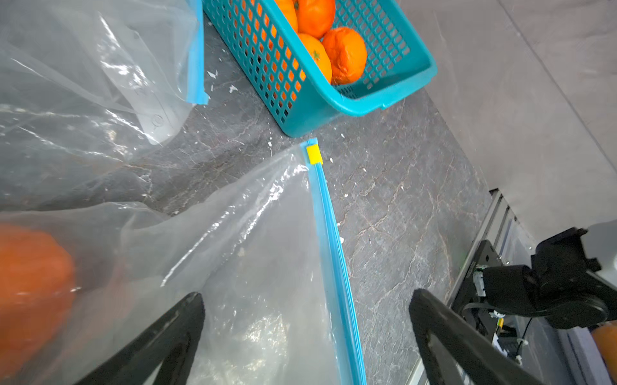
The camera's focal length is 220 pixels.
Ranking the spot at (137, 364) and the spot at (98, 261) by depth, the farther comes out as the spot at (98, 261).
The picture puts the spot at (348, 259) at a depth of 24 cm.
From the camera's viewpoint, the closer of the spot at (411, 264) and the spot at (478, 22) is the spot at (411, 264).
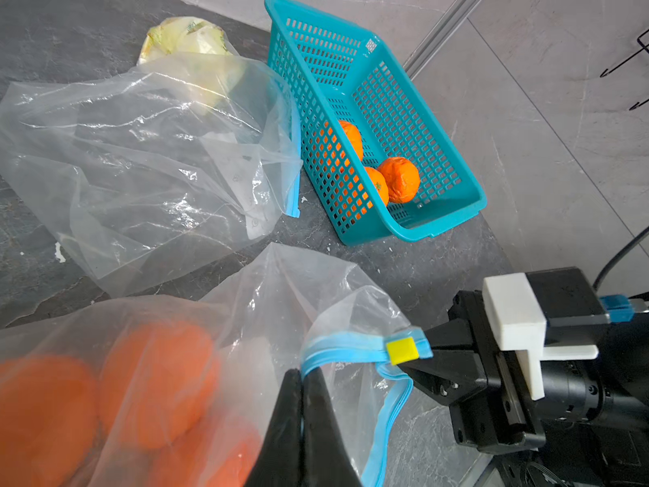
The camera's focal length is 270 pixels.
Ranking the spot at (613, 186) and the spot at (184, 85) by depth, the farther comes out as the spot at (613, 186).
The picture puts the spot at (337, 171) at a depth of 33 cm.
From the camera's viewpoint, the closer of the spot at (334, 423) and the spot at (47, 33) is the spot at (334, 423).
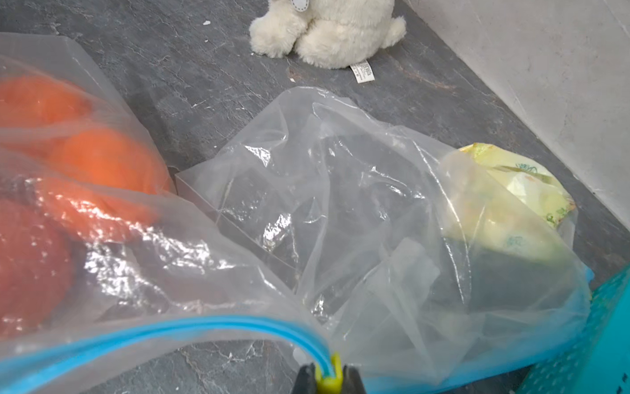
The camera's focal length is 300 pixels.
Ranking the yellow slider @ (329, 389) and the spot at (262, 66) by depth, the farther comes out as the spot at (262, 66).
The picture puts the spot at (243, 107) at a depth of 31 cm.
From the camera's viewpoint, the closer of the spot at (583, 201) and the spot at (524, 259) is the spot at (524, 259).
